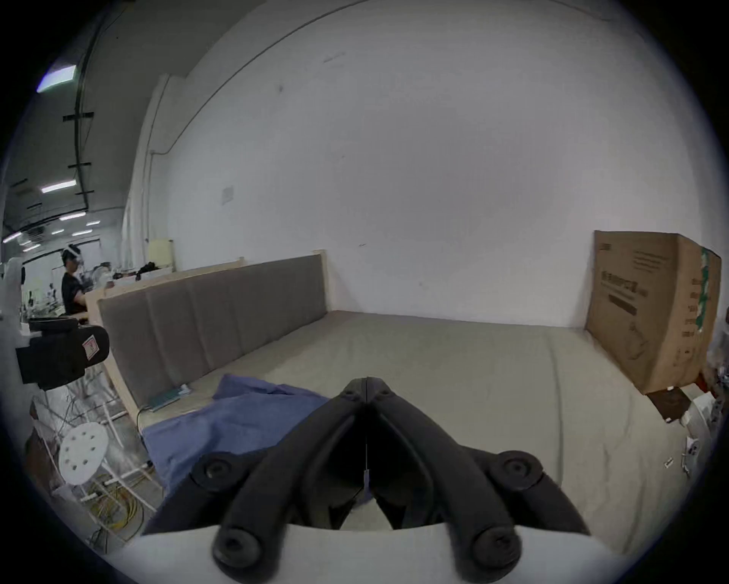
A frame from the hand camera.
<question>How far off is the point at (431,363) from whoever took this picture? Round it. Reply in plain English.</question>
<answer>Around 67cm.</answer>
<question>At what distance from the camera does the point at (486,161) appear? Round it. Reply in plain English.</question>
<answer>Depth: 80cm.</answer>
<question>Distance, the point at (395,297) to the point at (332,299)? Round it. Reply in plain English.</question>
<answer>roughly 42cm</answer>
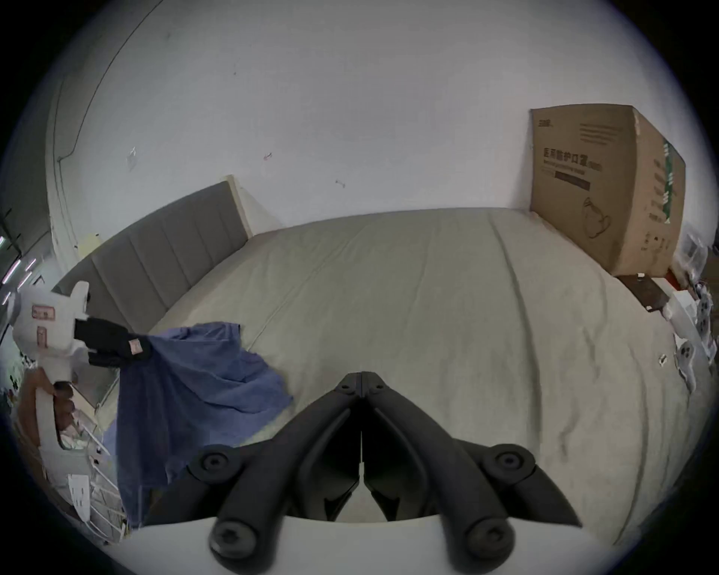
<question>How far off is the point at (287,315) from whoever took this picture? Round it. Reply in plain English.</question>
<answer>Around 44cm.</answer>
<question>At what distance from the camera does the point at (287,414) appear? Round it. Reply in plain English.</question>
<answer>Depth: 25cm.</answer>
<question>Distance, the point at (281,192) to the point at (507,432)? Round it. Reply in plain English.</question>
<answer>roughly 119cm</answer>
